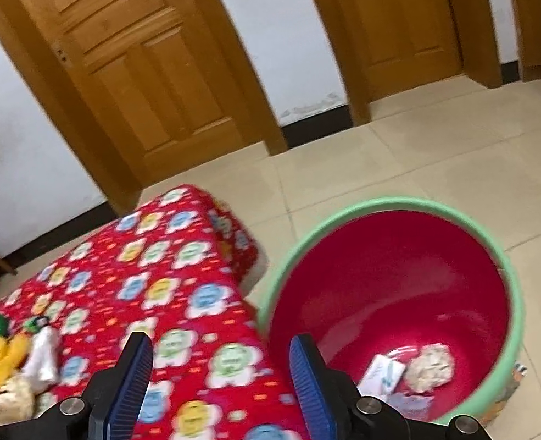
[request] what is distance of pixel x=232, y=249 to the camera
Give it in centimeters.
[reply] ~51.8 cm
[request] what is distance of pixel x=196, y=427 to the camera
Give it in centimeters.
[reply] ~19.1 cm
[request] what is distance of pixel x=332, y=429 to the camera
Give it in centimeters.
[reply] ~6.9 cm
[request] what is distance of pixel x=210, y=242 to the camera
Give it in centimeters.
[reply] ~34.9 cm
